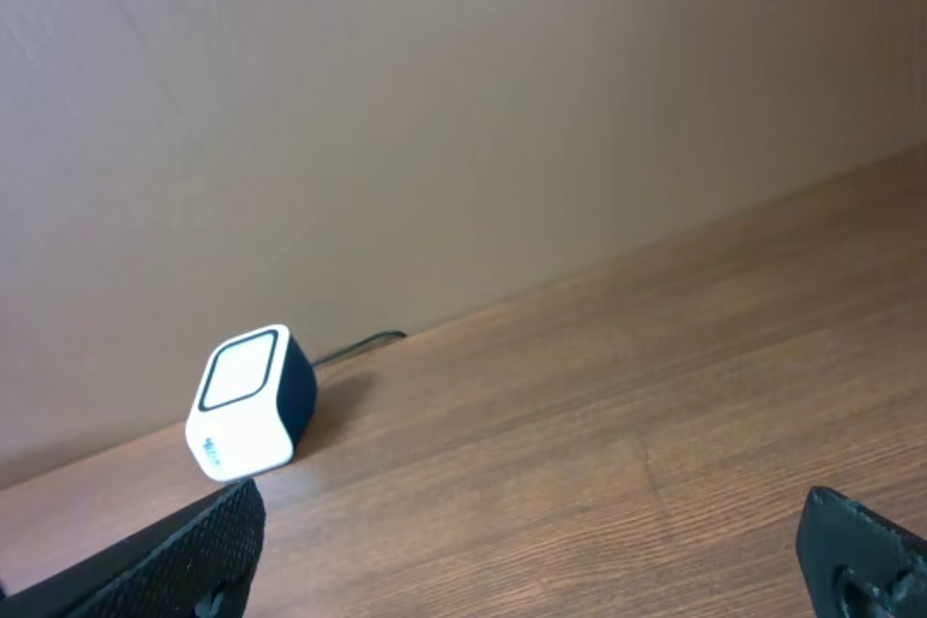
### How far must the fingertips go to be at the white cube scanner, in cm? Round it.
roughly 44 centimetres

